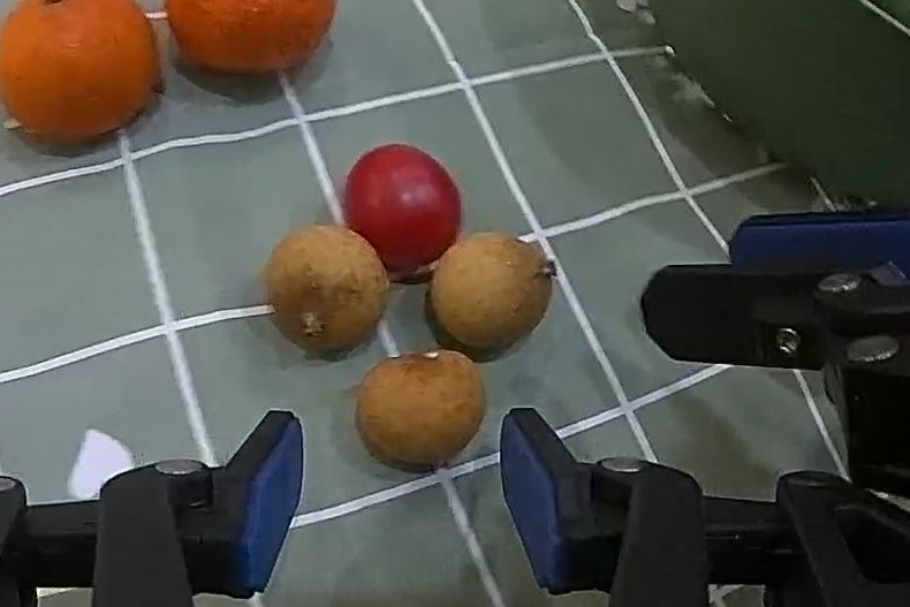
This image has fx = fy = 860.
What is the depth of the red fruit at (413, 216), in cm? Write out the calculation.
Physical size: about 2.9 cm
Edge pixels: (362, 155), (444, 254)
Size in pixels = sqrt((444 - 362)^2 + (254 - 155)^2) = 129 px
Distance from the camera = focal length * physical size / size in pixels = 860 * 2.9 / 129 = 19.3 cm
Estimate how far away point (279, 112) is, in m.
0.22
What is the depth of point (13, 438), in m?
0.17
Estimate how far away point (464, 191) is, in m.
0.22
